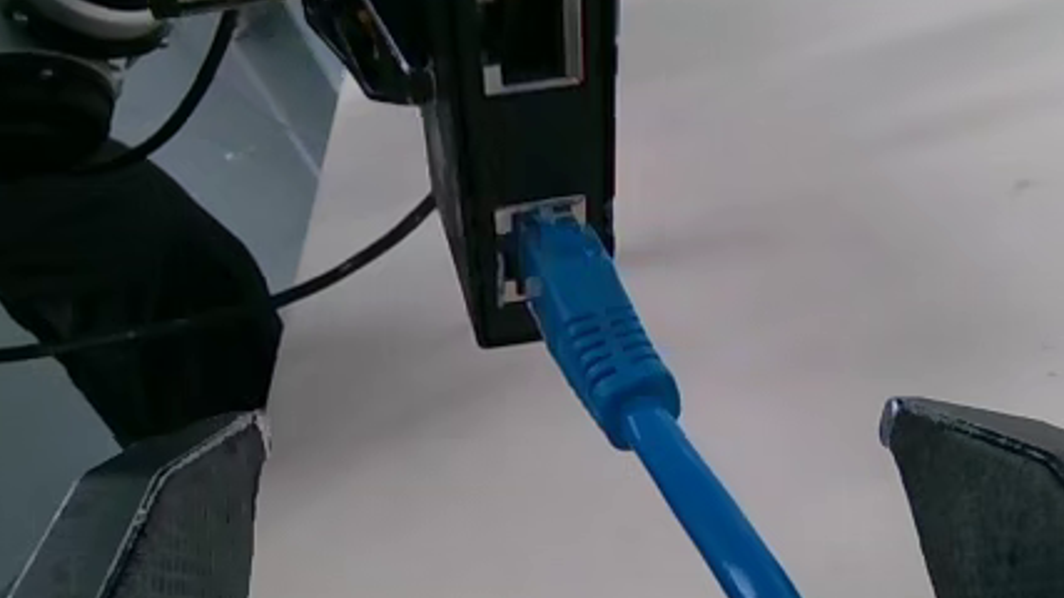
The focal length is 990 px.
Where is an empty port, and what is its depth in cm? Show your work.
Location: (532, 21)
Opposite edges: (482, 28), (581, 19)
Span in the image = sqrt((581 - 482)^2 + (28 - 19)^2) = 99 px
Actual span ≈ 1.2 cm
Distance from the camera = focal length * actual span / span in the image = 990 * 1.2 / 99 = 12.0 cm
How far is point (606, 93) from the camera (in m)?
0.124
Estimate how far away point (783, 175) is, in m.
0.294
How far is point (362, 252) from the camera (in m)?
0.354
